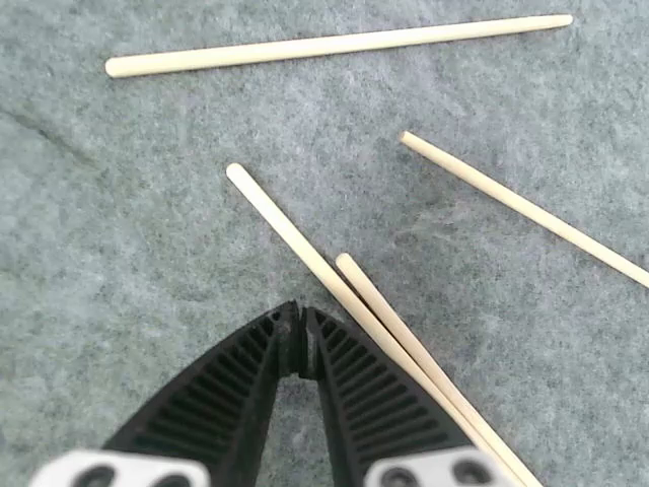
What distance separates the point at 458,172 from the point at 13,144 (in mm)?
147

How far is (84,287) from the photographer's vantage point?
5.14 inches

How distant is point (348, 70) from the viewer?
17.2 cm

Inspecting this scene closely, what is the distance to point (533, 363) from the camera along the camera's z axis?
178 millimetres

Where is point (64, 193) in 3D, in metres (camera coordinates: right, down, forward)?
(-0.078, -0.015, 0.133)

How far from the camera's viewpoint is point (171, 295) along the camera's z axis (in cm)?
13.8

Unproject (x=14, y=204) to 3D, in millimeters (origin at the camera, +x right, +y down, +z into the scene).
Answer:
(-89, -11, 128)

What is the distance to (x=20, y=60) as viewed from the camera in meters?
0.135

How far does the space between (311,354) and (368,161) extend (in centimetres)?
8.0

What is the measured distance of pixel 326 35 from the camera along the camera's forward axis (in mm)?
170

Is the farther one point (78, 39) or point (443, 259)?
point (443, 259)

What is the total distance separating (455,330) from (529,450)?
54 millimetres

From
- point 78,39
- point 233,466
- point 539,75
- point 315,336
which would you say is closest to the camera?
point 233,466

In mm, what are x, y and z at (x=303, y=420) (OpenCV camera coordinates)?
(-10, 55, 143)

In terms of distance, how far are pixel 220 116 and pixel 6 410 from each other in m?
0.104

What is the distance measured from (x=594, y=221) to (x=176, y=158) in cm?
17.3

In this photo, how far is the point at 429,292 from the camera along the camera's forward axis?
0.168 meters

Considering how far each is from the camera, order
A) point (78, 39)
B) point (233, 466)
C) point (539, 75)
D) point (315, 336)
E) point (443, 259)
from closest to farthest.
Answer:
point (233, 466) → point (315, 336) → point (78, 39) → point (443, 259) → point (539, 75)

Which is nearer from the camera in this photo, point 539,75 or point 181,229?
point 181,229

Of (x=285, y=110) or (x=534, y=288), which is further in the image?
(x=534, y=288)

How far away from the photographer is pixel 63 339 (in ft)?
0.417

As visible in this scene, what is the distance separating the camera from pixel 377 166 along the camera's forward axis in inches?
6.69
